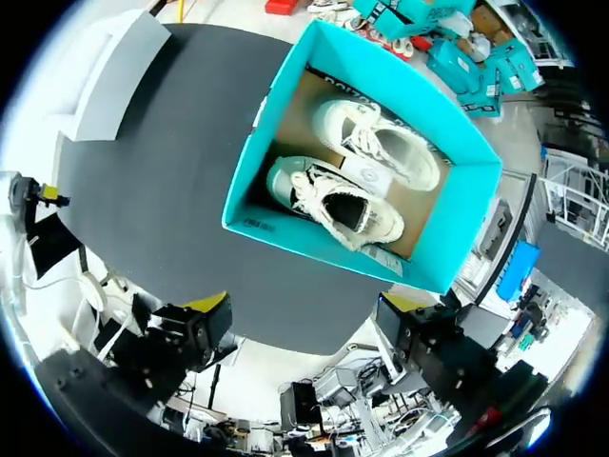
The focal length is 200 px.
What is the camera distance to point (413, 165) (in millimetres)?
341

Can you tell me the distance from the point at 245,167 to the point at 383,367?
235.0cm

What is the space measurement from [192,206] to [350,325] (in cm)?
49.4

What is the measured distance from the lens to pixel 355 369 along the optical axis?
1612mm

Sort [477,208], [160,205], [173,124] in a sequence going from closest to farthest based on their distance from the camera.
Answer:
[477,208] → [173,124] → [160,205]

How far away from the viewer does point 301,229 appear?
0.984 feet

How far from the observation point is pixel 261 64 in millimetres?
282

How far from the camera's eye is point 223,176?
0.349 meters

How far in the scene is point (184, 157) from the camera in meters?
0.327

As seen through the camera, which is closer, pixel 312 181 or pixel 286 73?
pixel 286 73

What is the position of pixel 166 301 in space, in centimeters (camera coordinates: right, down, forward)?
(-38.1, 20.3, 42.4)

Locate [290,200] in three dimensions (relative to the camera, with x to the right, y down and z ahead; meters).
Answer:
(-0.025, -0.042, 0.314)

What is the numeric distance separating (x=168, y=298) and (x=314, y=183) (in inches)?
18.79

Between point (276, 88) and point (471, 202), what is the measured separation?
0.386 meters

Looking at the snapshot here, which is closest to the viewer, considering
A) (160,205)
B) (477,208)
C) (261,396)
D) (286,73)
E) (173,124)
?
(286,73)

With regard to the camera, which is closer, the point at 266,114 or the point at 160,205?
the point at 266,114

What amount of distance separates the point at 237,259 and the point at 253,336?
0.816 feet

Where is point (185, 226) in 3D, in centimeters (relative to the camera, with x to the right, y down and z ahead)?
(-25.7, -0.2, 37.0)

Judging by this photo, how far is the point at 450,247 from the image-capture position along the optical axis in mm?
320

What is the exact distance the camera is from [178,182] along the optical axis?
1.118 feet

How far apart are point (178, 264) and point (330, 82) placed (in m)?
0.501

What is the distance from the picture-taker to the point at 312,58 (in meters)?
0.241
